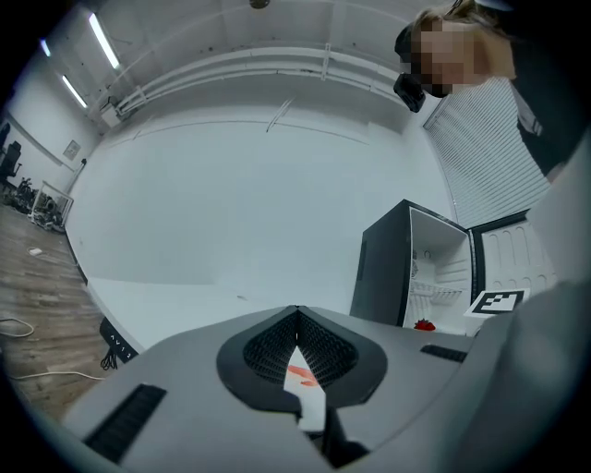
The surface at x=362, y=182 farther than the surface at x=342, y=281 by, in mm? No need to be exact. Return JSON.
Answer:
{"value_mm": 201}
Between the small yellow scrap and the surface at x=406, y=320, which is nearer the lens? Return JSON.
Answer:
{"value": null}
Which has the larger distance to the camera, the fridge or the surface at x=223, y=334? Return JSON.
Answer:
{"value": "fridge"}
